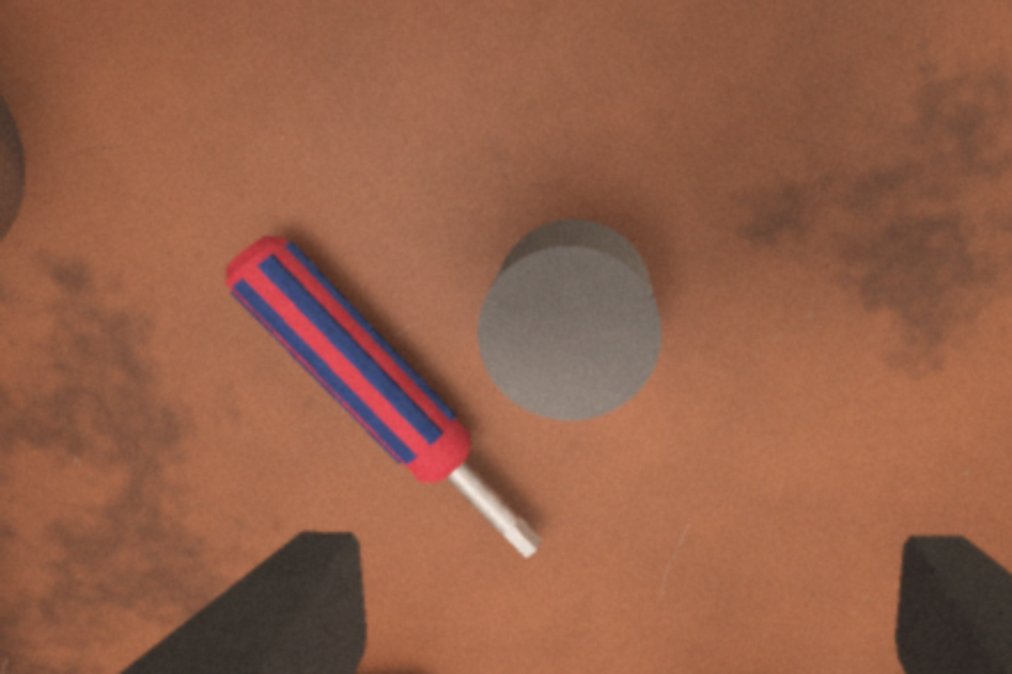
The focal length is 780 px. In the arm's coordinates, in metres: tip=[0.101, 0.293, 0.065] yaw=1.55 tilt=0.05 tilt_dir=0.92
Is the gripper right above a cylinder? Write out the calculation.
Cylinder: at (570, 322)
Going straight down, the gripper lands at: (613, 353)
Gap right in the picture ~ -0.010 m
Gap up in the picture ~ 0.008 m
Picture right, in the arm's axes = (cos(yaw), sin(yaw)) = (cos(1.55), sin(1.55)) = (0.021, 1.000)
Picture up, in the arm's axes = (-sin(yaw), cos(yaw)) = (-1.000, 0.021)
Move = gap right * picture right + gap up * picture up = -0.010 * (0.021, 1.000) + 0.008 * (-1.000, 0.021) = (-0.008, -0.010) m
New position = tip + move = (0.101, 0.293) + (-0.008, -0.010) = (0.093, 0.283) m
Distance to move = sqrt((-0.008)**2 + (-0.010)**2) = 0.013 m
Lined up (within 0.02 m)? 0.013 < 0.02, so yes
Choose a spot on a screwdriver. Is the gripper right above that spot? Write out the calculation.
Screwdriver: at (366, 374)
Going straight down, the gripper lands at: (613, 353)
Gap right in the picture ~ -0.062 m
Gap up in the picture ~ -0.010 m
Picture right, in the arm's axes = (cos(yaw), sin(yaw)) = (cos(1.55), sin(1.55)) = (0.021, 1.000)
Picture up, in the arm's axes = (-sin(yaw), cos(yaw)) = (-1.000, 0.021)
Move = gap right * picture right + gap up * picture up = -0.062 * (0.021, 1.000) + (-0.010) * (-1.000, 0.021) = (0.009, -0.062) m
New position = tip + move = (0.101, 0.293) + (0.009, -0.062) = (0.110, 0.231) m
Distance to move = sqrt(0.009**2 + (-0.062)**2) = 0.063 m
Lined up (within 0.02 m)? 0.063 >= 0.02, so no
